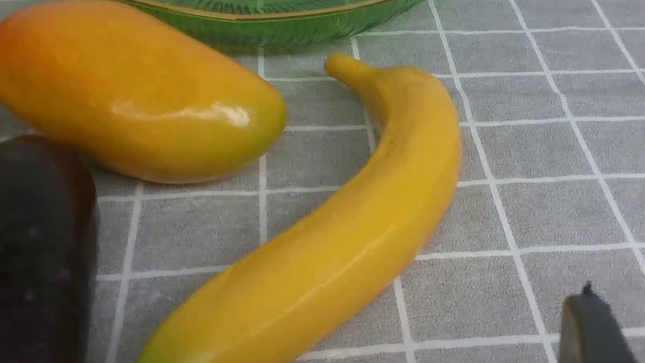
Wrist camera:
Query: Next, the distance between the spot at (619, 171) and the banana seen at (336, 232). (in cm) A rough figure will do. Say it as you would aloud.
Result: Fifteen centimetres.
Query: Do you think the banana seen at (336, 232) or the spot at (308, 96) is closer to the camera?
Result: The banana seen at (336, 232).
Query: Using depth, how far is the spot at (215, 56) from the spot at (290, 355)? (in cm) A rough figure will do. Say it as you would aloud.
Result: Thirteen centimetres.
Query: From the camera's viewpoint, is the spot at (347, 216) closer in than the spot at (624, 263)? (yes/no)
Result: Yes.
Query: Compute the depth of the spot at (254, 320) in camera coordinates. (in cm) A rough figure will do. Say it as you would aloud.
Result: Twenty-one centimetres.
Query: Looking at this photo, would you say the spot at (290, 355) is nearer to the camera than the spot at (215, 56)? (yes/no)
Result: Yes.
